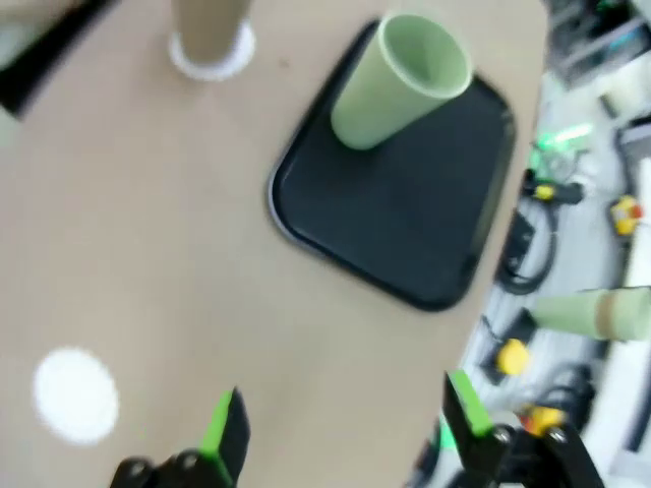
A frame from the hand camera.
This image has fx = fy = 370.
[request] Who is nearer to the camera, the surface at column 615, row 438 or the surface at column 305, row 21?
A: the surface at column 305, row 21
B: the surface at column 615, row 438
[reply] A
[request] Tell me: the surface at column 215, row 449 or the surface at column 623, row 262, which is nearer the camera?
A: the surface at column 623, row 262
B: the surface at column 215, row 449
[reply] B
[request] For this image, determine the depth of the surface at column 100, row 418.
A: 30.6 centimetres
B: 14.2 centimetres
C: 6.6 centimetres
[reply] A
